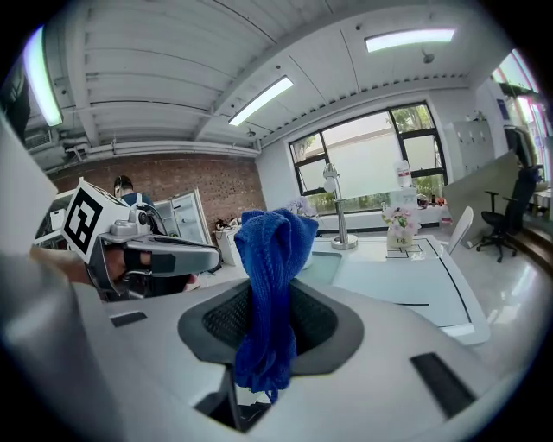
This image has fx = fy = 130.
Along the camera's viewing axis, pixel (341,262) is 0.51 meters out.
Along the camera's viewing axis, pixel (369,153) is 2.32 meters out.
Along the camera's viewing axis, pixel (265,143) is 3.43 meters out.
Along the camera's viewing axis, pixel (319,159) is 3.06 meters out.
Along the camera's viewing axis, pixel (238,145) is 3.31 meters out.
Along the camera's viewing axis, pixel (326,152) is 2.88 meters out.
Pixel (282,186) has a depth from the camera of 3.55 meters.
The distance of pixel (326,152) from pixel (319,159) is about 0.25 meters.
